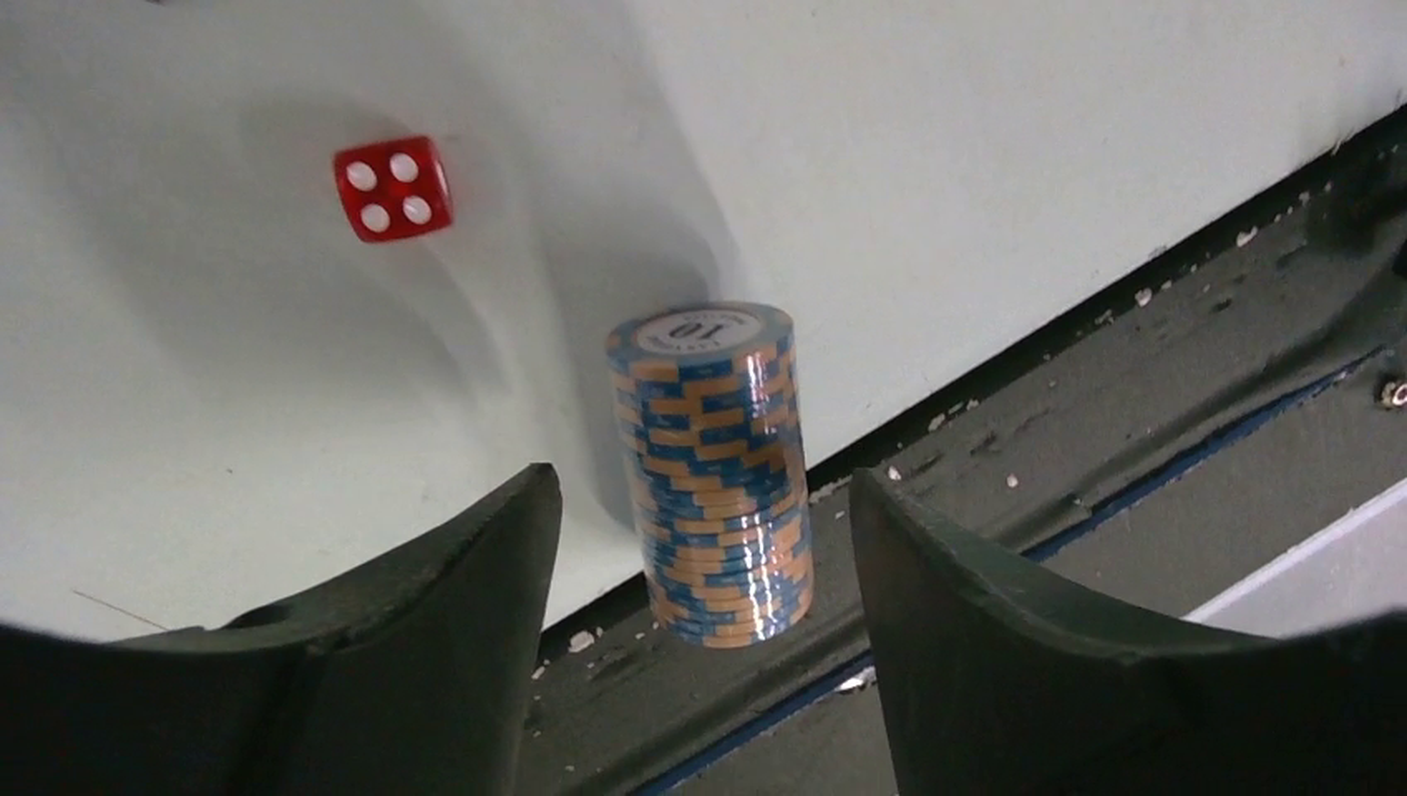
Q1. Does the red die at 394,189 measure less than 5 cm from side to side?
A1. yes

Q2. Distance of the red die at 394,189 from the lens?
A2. About 5.2 in from the camera.

